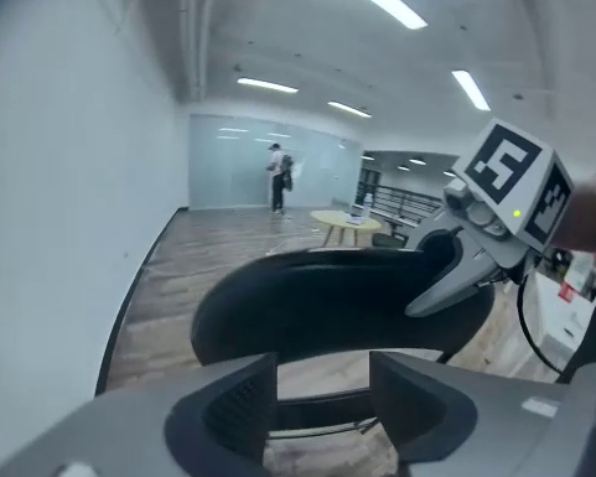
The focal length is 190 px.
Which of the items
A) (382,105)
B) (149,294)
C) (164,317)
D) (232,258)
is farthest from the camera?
(382,105)

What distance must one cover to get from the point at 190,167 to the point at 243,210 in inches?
65.32

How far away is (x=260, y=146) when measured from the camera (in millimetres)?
4603

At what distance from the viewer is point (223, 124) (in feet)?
13.56

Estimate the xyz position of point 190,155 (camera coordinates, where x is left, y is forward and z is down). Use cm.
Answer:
(256.0, 410.9, -199.6)

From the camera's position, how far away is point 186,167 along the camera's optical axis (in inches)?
163.94

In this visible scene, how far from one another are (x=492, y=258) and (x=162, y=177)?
3829 mm

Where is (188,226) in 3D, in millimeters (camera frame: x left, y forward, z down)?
(2043, 3353, -266)

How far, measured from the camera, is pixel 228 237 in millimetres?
2933

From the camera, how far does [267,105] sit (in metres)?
4.26

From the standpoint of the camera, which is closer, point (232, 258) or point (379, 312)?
point (379, 312)

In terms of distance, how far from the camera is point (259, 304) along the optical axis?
0.477 feet

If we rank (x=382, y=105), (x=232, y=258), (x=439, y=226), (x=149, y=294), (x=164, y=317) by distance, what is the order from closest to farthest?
(x=439, y=226) < (x=164, y=317) < (x=149, y=294) < (x=232, y=258) < (x=382, y=105)

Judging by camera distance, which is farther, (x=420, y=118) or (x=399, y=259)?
(x=420, y=118)

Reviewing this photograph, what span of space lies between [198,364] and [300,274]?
120.2 cm

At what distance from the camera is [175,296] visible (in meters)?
1.48

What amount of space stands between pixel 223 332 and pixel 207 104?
531.7cm

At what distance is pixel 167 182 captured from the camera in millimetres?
3206

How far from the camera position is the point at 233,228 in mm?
3377

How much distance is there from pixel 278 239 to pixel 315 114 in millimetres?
3811

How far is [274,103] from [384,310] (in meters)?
5.43

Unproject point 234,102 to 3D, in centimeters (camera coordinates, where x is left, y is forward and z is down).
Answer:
(155.6, 401.0, -326.4)

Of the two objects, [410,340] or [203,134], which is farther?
[203,134]
